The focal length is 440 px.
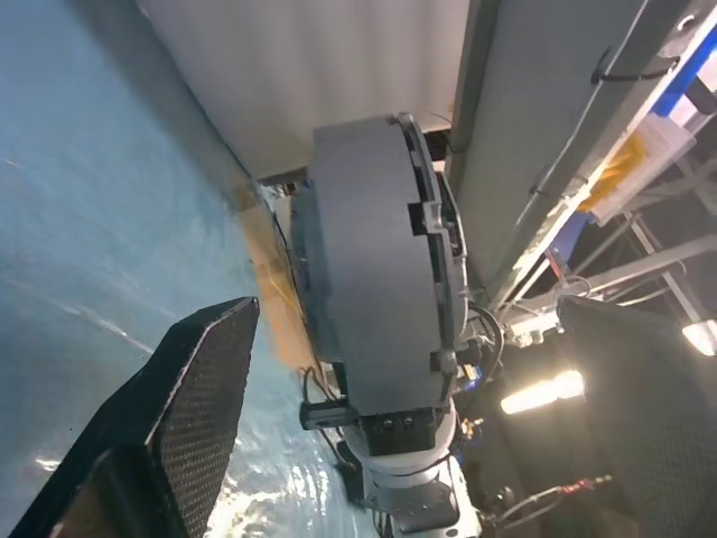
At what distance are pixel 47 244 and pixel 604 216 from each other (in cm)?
69.6

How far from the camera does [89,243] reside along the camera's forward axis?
0.807ft

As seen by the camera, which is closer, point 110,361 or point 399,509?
point 110,361

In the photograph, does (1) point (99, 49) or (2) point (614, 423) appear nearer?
(2) point (614, 423)

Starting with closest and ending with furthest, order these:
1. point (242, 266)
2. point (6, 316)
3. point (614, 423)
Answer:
1. point (614, 423)
2. point (6, 316)
3. point (242, 266)

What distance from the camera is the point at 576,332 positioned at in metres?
0.100

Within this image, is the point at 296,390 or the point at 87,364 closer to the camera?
the point at 87,364

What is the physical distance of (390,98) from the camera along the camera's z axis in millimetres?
842

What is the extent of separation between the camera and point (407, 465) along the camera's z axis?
25.5 centimetres

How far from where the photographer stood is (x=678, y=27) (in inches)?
10.67

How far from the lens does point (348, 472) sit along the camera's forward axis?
26.95 inches

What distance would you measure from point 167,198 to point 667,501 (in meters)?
0.422

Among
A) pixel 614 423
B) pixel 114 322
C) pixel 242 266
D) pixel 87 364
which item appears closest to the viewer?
pixel 614 423

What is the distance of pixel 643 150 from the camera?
52.0 centimetres

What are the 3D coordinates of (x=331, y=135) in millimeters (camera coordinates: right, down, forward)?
(-8, -39, 119)

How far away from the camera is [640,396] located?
76 millimetres

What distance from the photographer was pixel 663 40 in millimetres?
279

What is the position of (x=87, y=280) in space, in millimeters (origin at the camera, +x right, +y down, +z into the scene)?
(-144, 2, 231)

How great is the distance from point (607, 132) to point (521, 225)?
0.686 feet

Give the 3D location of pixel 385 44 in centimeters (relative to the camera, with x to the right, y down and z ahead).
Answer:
(4.3, -38.2, 71.3)

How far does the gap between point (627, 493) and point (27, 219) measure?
0.246 meters

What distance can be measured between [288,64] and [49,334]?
0.641 m
